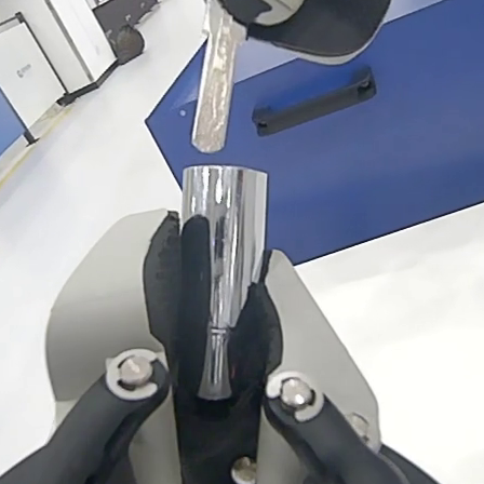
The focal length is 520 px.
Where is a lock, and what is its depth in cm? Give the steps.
Location: (226, 247)
Edge pixels: (217, 400), (225, 166)
Size in the image = √((225 − 217)² + (400 − 166)²) = 234 px
Physical size ≈ 5.2 cm
Depth = focal length × physical size ÷ size in the image = 520 × 5.2 ÷ 234 = 11.6 cm
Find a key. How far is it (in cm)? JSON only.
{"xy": [214, 88], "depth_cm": 12.0}
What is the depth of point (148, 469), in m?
0.09
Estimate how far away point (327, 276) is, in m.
0.60
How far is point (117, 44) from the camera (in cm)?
714.8
